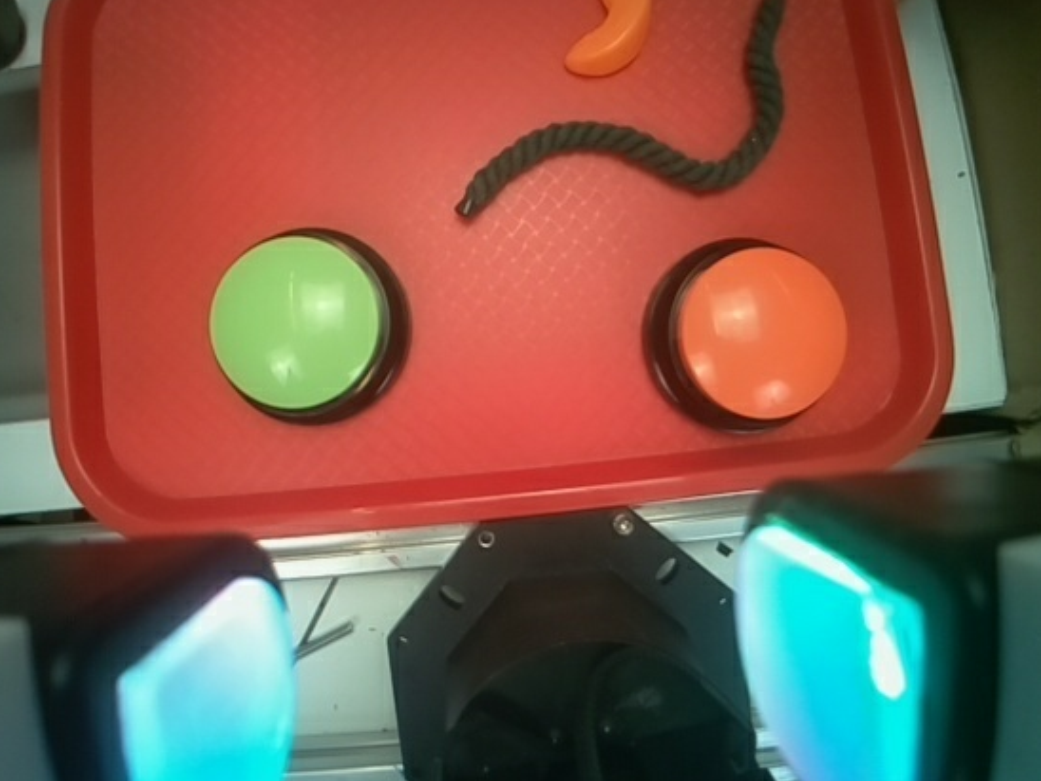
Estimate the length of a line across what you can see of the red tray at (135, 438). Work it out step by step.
Physical size ≈ 43.4 cm
Edge pixels: (45, 235), (921, 157)
Size in the image = √((921 − 45)² + (235 − 157)²) = 879 px
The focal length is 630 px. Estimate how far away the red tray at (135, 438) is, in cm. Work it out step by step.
Depth = focal length × physical size / size in the image = 630 × 43.4 / 879 = 31.1 cm
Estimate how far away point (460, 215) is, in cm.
30.4
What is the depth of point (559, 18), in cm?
31.0
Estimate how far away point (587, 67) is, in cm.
30.2
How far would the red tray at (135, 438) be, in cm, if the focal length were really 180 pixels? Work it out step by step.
Depth = focal length × physical size / size in the image = 180 × 43.4 / 879 = 8.9 cm
